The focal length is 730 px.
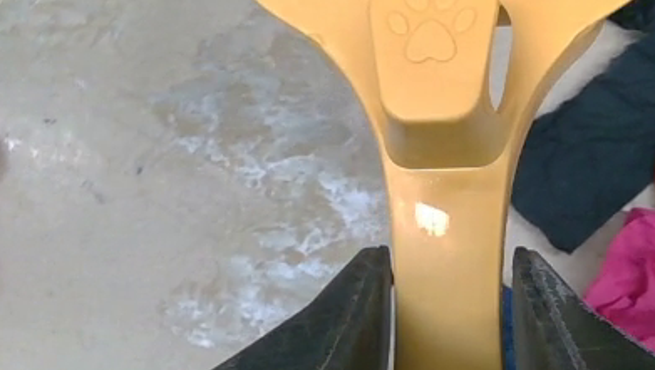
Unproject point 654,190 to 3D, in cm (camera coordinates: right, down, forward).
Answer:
(13.5, 0.2, 28.4)

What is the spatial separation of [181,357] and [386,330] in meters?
0.194

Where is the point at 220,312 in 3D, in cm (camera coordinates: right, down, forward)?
(-4.1, 5.1, 30.5)

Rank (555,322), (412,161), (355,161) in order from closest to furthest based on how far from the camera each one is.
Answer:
1. (555,322)
2. (412,161)
3. (355,161)

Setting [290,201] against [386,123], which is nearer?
[386,123]

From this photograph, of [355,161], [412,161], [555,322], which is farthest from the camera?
[355,161]

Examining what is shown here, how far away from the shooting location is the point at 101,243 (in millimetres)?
313

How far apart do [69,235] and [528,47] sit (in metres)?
0.240

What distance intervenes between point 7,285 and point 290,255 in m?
0.113

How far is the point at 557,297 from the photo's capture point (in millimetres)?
111

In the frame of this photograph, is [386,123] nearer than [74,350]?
Yes

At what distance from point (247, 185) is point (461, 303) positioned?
19.8cm

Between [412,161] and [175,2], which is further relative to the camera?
[175,2]

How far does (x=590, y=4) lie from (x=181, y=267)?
0.223 meters

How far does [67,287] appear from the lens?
0.314 m

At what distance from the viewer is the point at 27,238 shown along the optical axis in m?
0.317

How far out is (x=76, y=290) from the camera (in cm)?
31.3

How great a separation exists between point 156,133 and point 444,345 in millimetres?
220

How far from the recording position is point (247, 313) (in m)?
0.304

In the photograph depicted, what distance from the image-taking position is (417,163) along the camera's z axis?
4.79 inches

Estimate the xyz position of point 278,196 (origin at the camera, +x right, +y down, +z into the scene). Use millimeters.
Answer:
(-18, 5, 306)

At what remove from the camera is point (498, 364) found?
116 millimetres

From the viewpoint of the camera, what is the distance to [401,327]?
120mm
